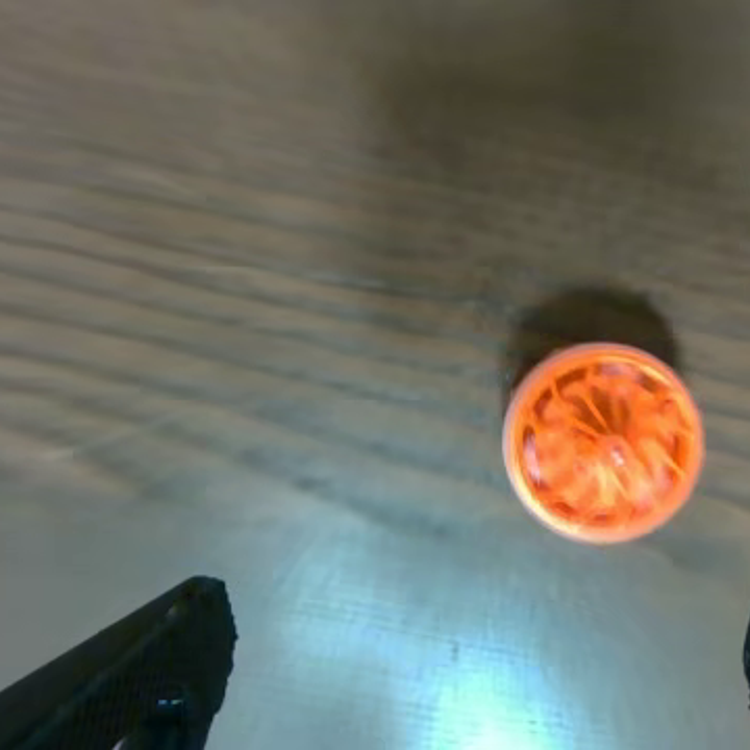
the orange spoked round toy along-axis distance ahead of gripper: 7.7 centimetres.
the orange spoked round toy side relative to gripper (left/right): Right.
